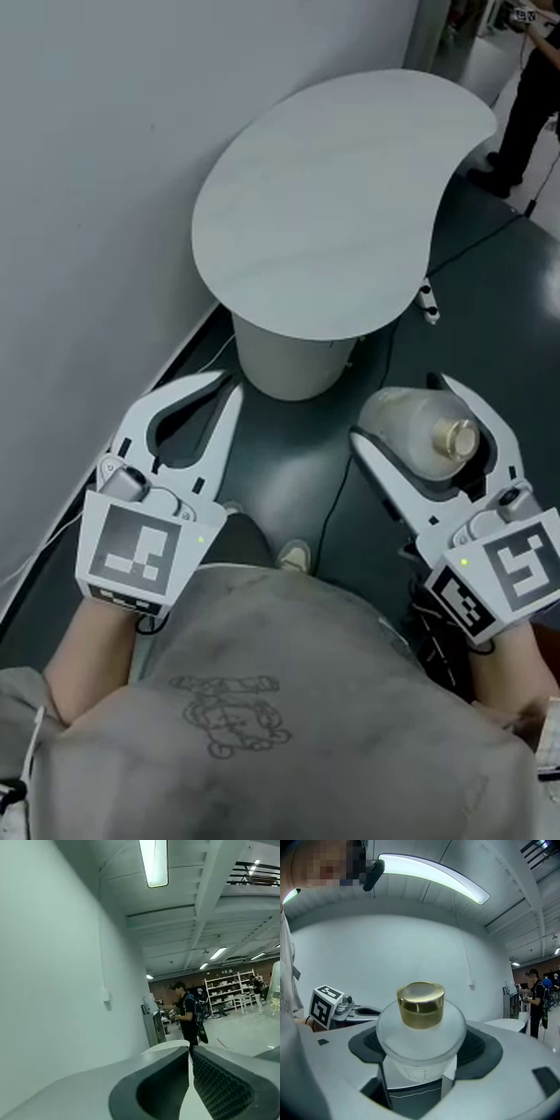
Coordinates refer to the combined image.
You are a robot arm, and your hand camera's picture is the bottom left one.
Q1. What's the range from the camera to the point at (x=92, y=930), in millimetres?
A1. 1144 millimetres

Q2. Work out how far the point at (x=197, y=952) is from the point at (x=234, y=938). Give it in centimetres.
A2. 123.8 centimetres

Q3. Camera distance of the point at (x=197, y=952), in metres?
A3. 3.993 metres

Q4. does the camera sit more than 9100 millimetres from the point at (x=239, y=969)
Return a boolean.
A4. false

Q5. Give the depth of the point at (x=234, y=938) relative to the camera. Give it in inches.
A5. 133.8 inches

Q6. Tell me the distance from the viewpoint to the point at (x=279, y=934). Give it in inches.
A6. 119.7 inches

